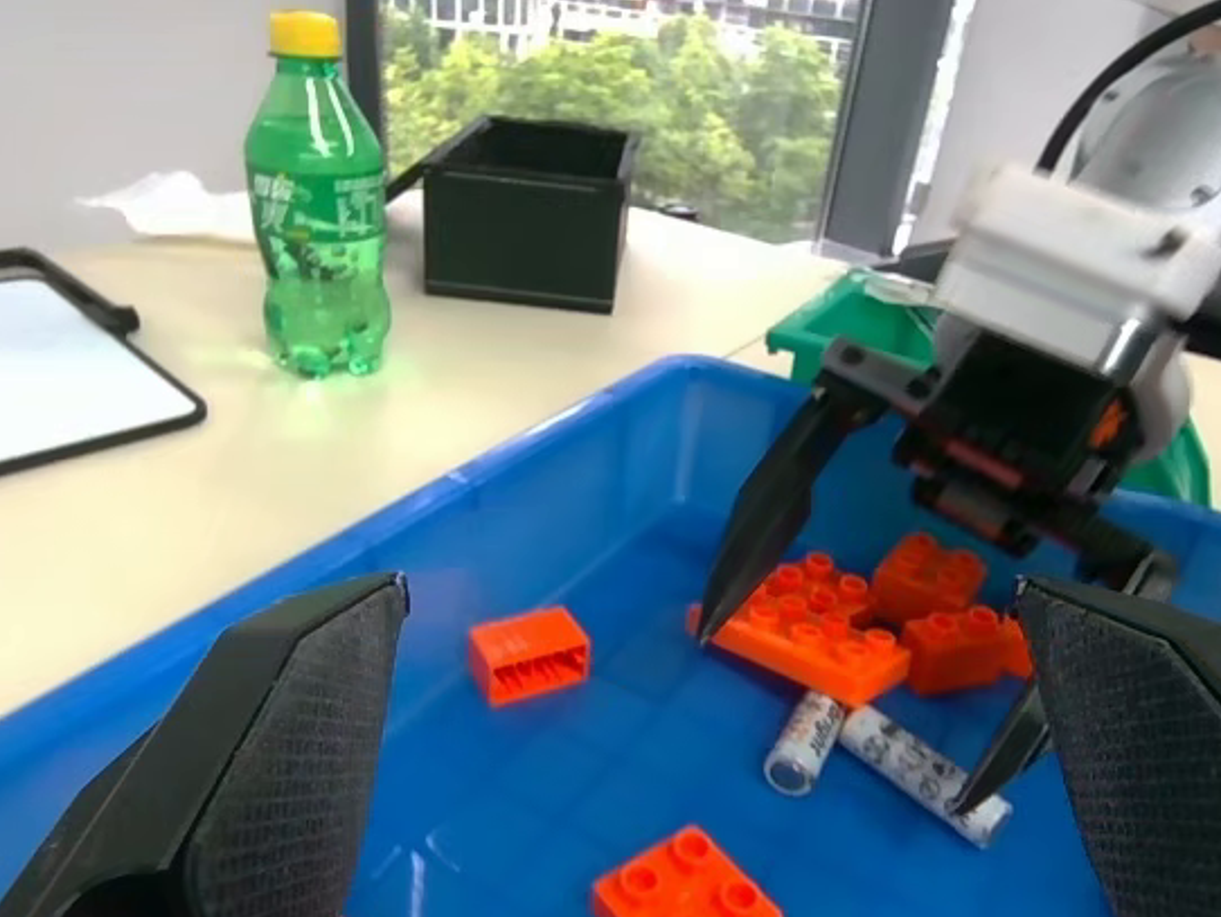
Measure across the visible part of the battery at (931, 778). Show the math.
True size ≈ 4.5 cm
Opposite edges: (847, 715), (998, 829)
Apparent size = √((998 - 847)² + (829 - 715)²) = 189 px
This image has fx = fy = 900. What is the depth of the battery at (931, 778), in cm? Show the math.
Distance = focal length × true size / apparent size = 900 × 4.5 / 189 = 21.4 cm
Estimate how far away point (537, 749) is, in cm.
23.5
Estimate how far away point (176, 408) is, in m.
0.397
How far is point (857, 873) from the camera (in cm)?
21.2
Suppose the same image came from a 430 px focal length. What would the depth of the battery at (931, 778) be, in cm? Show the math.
Distance = focal length × true size / apparent size = 430 × 4.5 / 189 = 10.2 cm
